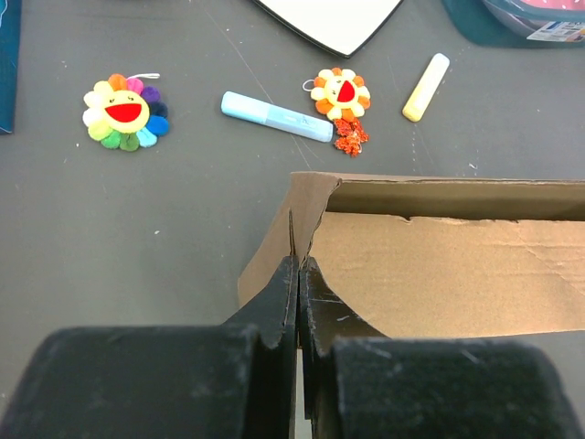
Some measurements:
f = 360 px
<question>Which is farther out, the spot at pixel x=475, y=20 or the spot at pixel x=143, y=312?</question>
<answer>spot at pixel x=475, y=20</answer>
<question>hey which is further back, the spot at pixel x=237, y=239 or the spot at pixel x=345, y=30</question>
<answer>spot at pixel x=345, y=30</answer>
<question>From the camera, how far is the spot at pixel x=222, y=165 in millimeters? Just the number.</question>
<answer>349</answer>
